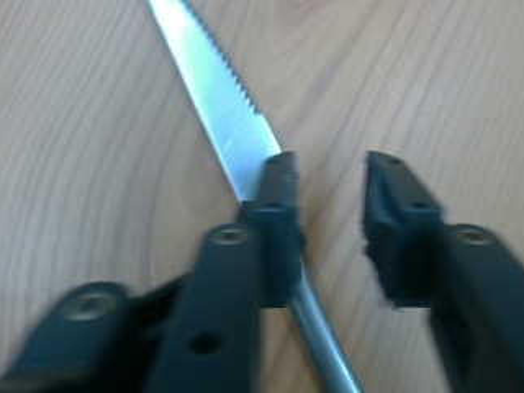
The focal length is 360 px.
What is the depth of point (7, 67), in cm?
12.2
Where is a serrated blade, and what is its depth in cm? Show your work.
Pixel: (238, 126)
Opposite edges: (193, 103), (239, 82)
Span in pixels = √((239 − 193)² + (103 − 82)²) = 51 px
Real span ≈ 1.8 cm
Distance from the camera = focal length × real span ÷ span in pixels = 360 × 1.8 ÷ 51 = 12.7 cm
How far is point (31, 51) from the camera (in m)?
0.12
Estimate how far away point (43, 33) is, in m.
0.12
